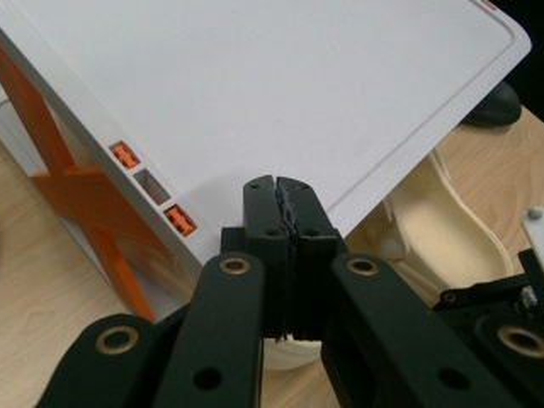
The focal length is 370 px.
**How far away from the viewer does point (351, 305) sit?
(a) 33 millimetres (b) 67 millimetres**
(b) 67 millimetres

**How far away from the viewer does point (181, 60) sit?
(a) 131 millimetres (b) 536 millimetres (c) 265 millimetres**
(a) 131 millimetres

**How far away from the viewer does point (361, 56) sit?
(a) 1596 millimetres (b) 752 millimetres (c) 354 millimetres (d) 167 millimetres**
(d) 167 millimetres

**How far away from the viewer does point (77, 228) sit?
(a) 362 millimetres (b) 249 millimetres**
(b) 249 millimetres

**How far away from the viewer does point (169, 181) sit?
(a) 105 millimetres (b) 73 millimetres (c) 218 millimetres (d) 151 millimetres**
(a) 105 millimetres

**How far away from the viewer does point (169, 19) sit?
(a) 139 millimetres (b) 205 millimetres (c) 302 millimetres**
(a) 139 millimetres

